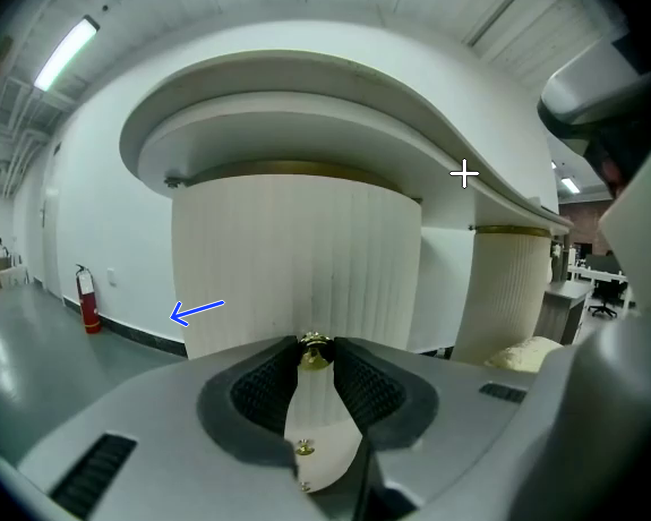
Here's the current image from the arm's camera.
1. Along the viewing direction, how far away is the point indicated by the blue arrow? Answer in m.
0.680 m.
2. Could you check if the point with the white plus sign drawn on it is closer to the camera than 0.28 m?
Yes.
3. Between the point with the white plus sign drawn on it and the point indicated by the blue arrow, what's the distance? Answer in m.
1.163 m.
